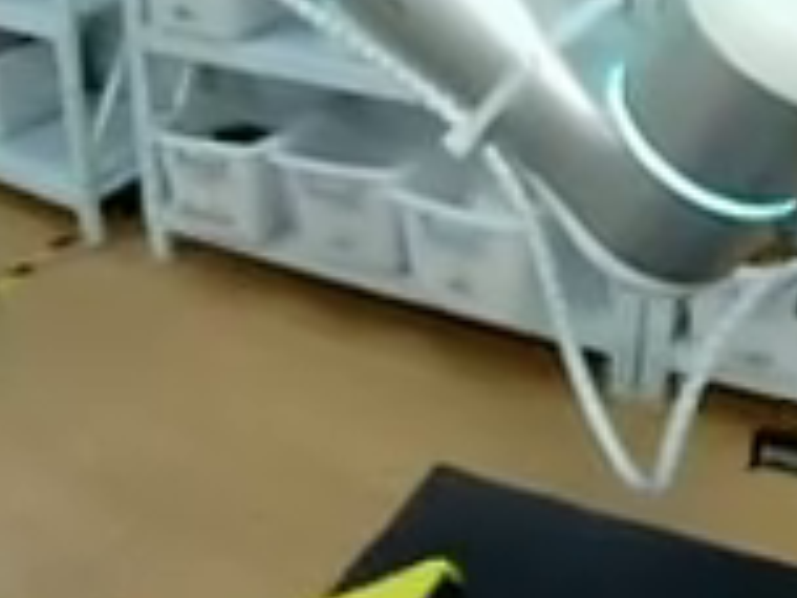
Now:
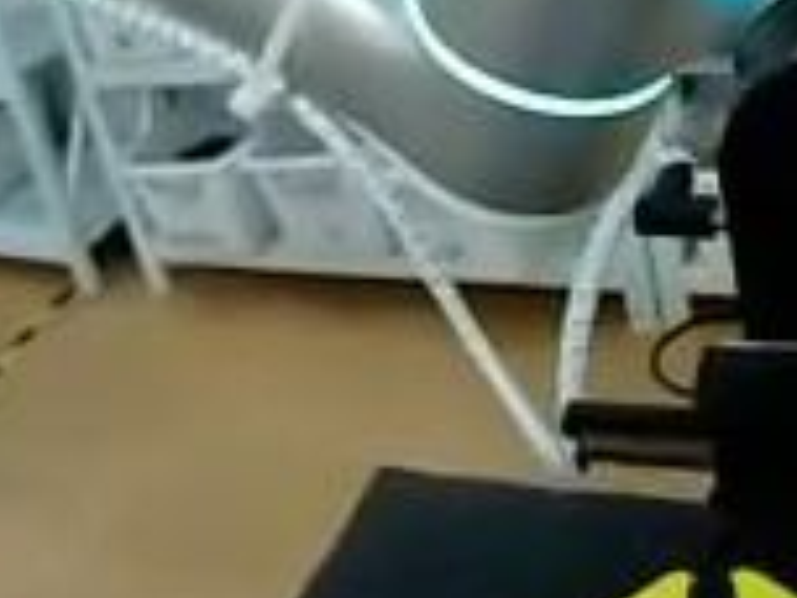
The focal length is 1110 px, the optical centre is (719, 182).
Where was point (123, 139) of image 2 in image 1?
[159, 105]
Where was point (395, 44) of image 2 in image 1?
[599, 131]
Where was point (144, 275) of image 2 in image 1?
[148, 238]
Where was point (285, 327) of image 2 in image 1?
[281, 320]
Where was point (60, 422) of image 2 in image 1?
[44, 358]
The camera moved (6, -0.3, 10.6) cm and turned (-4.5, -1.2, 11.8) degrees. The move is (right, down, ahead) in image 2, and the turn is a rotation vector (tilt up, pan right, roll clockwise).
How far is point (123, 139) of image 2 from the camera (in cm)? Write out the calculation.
Match in image 1: (159, 105)
Lens distortion: too large to triangulate
Depth by eye ≈ 212.2 cm
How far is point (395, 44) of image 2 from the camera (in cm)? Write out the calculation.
Match in image 1: (599, 131)
Lens distortion: too large to triangulate
Depth by eye ≈ 36.3 cm
